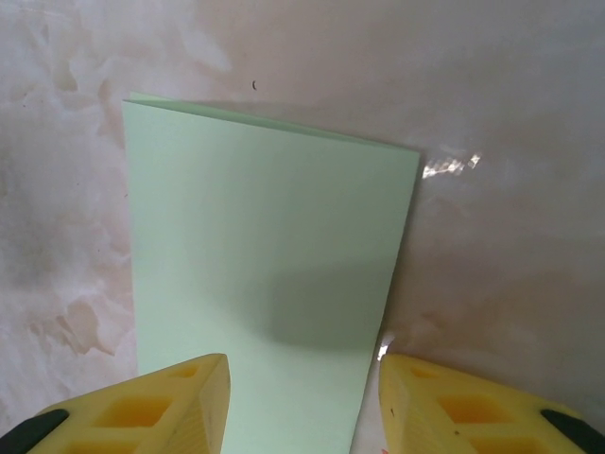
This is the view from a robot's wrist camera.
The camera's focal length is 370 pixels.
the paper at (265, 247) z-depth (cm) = 10.4
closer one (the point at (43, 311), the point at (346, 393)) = point at (346, 393)
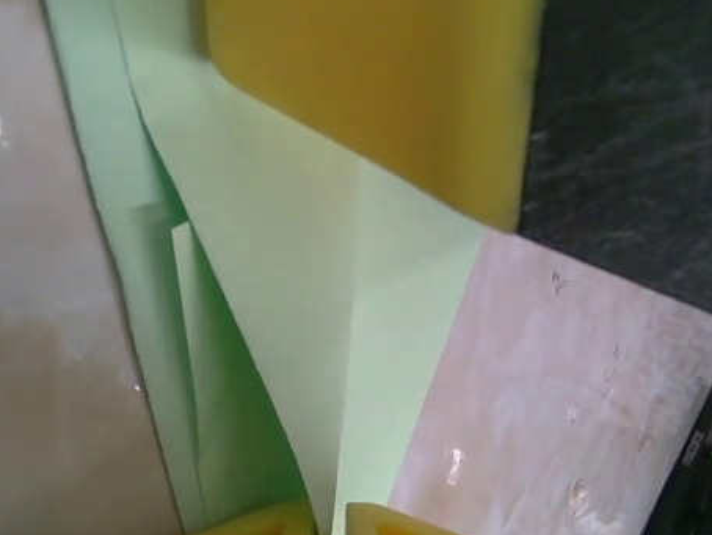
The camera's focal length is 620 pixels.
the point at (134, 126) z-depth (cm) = 6.6
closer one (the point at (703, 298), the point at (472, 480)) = point at (703, 298)
